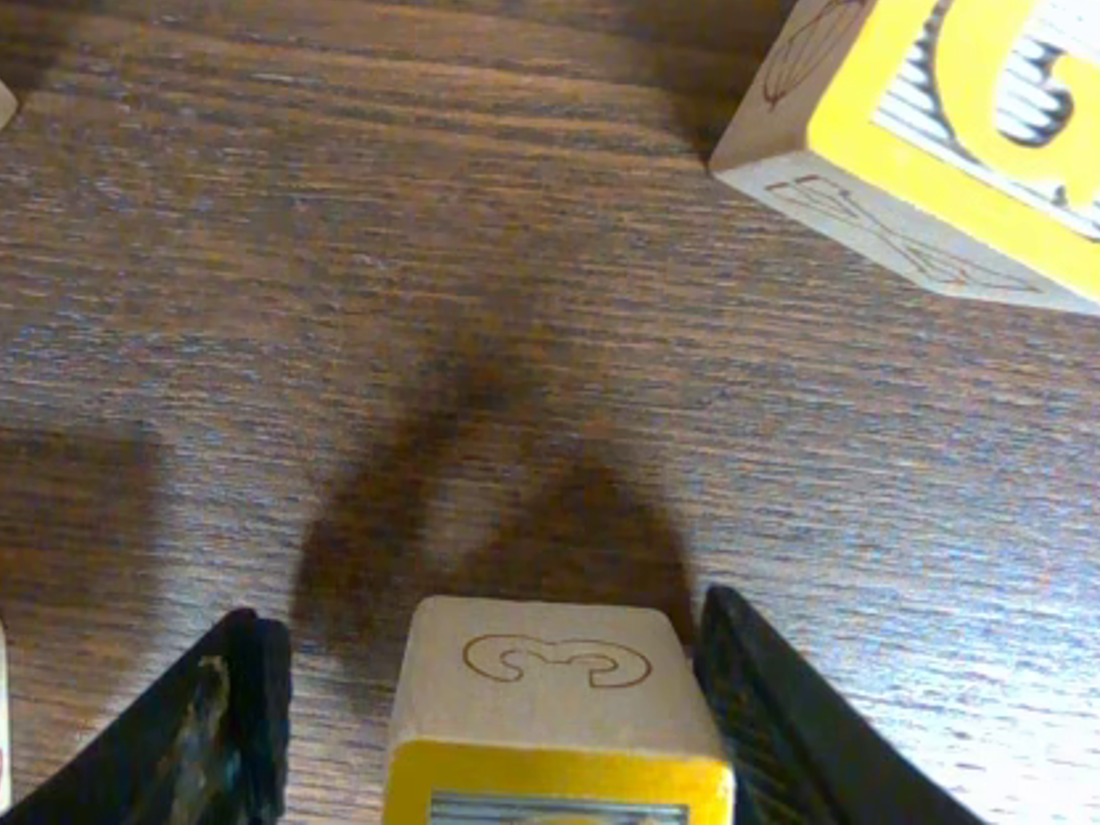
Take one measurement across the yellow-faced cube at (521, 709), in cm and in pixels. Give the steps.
Physical span ≈ 2.9 cm
Edges: (392, 709), (709, 709)
Span in pixels = 709 − 392 = 317 px
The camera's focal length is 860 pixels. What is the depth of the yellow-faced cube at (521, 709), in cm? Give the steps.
Depth = focal length × physical span / span in pixels = 860 × 2.9 / 317 = 7.9 cm
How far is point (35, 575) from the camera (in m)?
0.10
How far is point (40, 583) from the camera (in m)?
0.10
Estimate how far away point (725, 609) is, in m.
0.09
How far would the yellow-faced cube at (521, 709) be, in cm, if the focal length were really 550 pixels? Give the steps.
Depth = focal length × physical span / span in pixels = 550 × 2.9 / 317 = 5.0 cm
